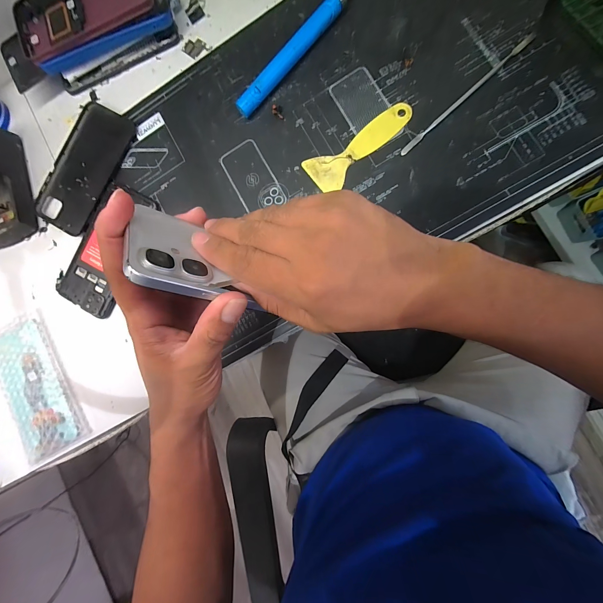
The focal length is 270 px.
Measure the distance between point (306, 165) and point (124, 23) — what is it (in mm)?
269

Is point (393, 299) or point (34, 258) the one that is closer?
point (393, 299)

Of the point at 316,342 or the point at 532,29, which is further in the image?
the point at 316,342

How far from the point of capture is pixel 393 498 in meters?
0.25

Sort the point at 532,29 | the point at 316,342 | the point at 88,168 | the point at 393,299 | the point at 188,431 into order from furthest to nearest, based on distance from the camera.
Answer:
the point at 316,342, the point at 88,168, the point at 532,29, the point at 188,431, the point at 393,299

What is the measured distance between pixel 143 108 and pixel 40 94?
165mm

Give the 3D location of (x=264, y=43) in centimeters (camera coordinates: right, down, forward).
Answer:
(-4.4, -30.6, 32.1)

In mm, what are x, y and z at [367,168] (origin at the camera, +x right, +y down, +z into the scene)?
(72, -144, 294)

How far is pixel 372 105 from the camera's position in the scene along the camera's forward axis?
29.7cm

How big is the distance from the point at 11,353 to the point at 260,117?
0.42m

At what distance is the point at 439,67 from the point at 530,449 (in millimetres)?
473

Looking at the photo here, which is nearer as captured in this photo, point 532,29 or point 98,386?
point 532,29

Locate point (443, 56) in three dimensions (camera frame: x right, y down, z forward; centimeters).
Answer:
(15.1, -26.0, 28.8)

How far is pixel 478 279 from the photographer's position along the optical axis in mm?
162

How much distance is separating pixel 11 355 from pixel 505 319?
51.6 cm

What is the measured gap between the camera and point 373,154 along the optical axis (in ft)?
0.96

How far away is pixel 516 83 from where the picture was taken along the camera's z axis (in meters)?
0.28

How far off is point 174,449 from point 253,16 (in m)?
0.47

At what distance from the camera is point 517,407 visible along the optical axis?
40.3 centimetres

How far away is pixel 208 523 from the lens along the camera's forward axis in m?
0.25

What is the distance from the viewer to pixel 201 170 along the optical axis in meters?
0.32

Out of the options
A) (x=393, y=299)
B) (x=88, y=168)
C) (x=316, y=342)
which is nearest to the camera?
(x=393, y=299)

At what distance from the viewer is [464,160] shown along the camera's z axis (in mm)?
281
